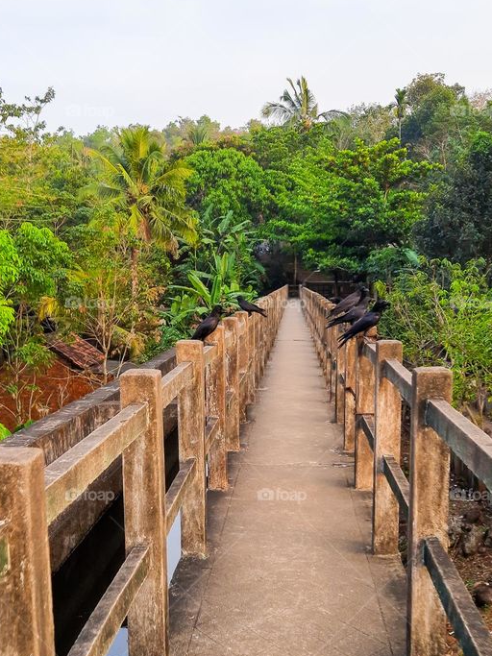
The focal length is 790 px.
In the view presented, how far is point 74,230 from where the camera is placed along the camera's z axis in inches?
776

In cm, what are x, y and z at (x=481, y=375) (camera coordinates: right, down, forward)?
(304, 61, 1016)

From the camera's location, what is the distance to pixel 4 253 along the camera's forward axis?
10.3 m

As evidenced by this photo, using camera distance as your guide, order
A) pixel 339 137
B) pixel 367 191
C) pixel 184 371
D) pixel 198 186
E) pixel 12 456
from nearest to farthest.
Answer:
pixel 12 456
pixel 184 371
pixel 367 191
pixel 198 186
pixel 339 137

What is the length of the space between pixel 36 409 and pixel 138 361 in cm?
306

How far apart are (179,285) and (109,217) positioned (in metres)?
3.64

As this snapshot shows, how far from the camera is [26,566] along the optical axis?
1.48 metres

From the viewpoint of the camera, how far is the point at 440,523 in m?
2.89

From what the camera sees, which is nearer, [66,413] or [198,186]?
[66,413]

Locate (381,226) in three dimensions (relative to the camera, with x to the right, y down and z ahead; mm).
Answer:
(4568, -3370, 27400)

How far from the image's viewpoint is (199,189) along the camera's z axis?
127ft

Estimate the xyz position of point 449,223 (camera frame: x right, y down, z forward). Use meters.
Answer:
(5.16, -2.60, 20.54)

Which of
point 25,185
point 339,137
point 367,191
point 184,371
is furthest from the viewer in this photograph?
point 339,137

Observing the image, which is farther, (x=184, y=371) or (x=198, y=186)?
(x=198, y=186)

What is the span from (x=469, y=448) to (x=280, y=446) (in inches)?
216

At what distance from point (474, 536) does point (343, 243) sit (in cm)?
2209

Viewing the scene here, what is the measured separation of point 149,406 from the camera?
9.59 ft

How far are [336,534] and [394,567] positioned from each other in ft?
1.94

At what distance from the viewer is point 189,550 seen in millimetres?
4390

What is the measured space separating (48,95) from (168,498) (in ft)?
73.2

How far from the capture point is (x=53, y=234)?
1552 centimetres

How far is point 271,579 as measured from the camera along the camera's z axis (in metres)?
4.01

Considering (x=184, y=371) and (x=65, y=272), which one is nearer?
(x=184, y=371)
